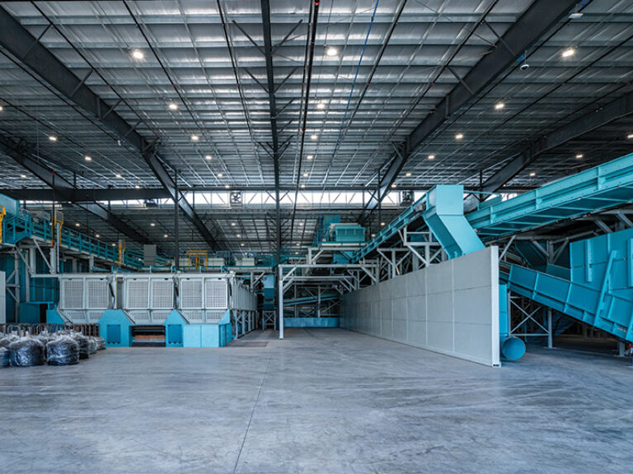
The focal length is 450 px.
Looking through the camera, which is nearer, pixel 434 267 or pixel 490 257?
pixel 490 257

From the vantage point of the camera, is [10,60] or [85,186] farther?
[85,186]

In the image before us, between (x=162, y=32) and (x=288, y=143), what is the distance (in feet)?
31.9

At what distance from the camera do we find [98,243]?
2990 cm

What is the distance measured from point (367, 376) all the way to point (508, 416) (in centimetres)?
429

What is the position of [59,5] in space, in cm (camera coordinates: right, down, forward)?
(-720, -650, 1246)

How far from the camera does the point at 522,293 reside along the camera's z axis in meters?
16.6

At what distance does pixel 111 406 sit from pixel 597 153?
26.9m

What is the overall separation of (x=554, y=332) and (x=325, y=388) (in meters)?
14.0

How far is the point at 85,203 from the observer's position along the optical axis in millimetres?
32509

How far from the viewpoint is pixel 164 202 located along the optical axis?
35148mm

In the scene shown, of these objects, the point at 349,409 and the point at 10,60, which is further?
the point at 10,60

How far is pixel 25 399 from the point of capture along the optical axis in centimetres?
805

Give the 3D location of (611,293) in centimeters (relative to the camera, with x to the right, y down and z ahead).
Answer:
(848, 163, 1326)

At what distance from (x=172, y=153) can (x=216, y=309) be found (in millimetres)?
10176

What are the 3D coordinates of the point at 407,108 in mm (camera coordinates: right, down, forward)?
(3889, -5525, 19461)

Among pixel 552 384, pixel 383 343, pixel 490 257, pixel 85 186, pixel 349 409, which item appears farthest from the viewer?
pixel 85 186

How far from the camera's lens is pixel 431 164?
90.0ft

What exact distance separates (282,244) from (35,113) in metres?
30.3

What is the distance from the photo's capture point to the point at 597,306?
45.1 ft

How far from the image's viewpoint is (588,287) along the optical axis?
1411 centimetres

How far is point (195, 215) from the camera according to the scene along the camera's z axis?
34.8 meters

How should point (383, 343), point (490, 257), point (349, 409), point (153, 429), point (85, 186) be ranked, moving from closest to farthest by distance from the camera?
point (153, 429) < point (349, 409) < point (490, 257) < point (383, 343) < point (85, 186)
